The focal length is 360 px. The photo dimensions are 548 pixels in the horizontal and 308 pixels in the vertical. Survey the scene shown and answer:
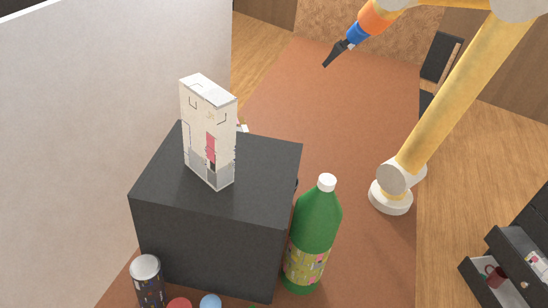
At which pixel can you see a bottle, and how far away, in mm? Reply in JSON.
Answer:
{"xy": [311, 236], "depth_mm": 637}

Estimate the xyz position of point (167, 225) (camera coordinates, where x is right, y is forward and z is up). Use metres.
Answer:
(-0.186, 0.628, -0.126)

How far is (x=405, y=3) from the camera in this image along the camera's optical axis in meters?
0.666

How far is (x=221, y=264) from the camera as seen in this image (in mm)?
678

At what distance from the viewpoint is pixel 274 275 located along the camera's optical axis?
2.222ft

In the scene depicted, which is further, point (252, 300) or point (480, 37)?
point (252, 300)

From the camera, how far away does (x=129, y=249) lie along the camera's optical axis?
1518 millimetres

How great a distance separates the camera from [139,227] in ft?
2.121

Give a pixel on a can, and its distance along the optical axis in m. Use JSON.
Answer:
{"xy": [148, 281], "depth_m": 0.631}

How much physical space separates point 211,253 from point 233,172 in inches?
6.33

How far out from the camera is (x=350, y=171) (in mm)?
1087

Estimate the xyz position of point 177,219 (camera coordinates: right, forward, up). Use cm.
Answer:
(-16.5, 61.1, -11.1)

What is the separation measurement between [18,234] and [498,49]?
3.822 feet

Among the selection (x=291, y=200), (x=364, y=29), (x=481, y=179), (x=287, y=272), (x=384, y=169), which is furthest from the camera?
(x=481, y=179)

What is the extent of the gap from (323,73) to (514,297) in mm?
1490

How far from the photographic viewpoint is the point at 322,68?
157.5 centimetres

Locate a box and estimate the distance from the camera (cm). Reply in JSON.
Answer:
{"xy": [208, 129], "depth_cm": 55.1}

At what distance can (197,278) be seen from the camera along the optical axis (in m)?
0.729

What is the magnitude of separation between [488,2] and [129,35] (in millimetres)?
973

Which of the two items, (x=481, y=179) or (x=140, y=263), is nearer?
(x=140, y=263)
